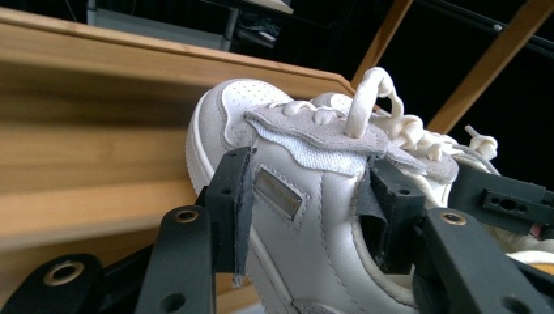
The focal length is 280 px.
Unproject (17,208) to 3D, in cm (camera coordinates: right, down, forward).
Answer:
(-10.6, 2.1, 11.5)

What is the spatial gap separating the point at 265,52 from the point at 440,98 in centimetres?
126.2

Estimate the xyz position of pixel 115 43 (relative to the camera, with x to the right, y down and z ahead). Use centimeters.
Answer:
(-15.1, -10.6, 26.4)

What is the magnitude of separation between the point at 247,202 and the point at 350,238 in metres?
0.033

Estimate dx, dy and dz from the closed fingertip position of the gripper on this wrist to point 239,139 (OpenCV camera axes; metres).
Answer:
(-0.025, -0.015, 0.005)

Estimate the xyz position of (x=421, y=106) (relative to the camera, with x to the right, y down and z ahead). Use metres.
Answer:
(0.569, -0.200, 1.114)

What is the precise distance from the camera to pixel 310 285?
0.085 meters

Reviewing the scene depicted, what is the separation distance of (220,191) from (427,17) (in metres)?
1.276

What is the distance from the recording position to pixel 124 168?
15.7cm

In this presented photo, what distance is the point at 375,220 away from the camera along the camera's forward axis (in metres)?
0.082

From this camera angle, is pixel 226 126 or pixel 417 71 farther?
pixel 417 71

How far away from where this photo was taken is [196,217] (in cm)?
6.8

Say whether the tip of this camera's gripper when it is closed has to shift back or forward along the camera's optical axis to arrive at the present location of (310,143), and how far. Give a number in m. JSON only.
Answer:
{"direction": "back", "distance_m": 0.020}

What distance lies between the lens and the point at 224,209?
0.073 m

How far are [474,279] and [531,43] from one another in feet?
3.857

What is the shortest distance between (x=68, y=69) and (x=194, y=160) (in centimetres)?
14.9

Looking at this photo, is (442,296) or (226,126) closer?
(442,296)

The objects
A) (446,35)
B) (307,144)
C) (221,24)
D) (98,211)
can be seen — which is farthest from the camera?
(221,24)

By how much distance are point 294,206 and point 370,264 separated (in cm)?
2.7

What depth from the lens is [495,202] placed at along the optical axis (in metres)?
0.131

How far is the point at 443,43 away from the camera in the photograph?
103.9 cm

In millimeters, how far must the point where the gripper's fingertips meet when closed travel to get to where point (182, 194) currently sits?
72

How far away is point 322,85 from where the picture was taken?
1.289 feet

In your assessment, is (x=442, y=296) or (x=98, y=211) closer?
(x=442, y=296)

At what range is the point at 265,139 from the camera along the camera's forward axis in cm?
10.1

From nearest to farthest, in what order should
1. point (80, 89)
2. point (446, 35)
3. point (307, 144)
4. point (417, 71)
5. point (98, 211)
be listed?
point (307, 144)
point (98, 211)
point (80, 89)
point (446, 35)
point (417, 71)

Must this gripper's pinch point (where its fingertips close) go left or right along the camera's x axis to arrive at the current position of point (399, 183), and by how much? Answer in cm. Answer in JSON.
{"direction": "right", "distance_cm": 2.5}
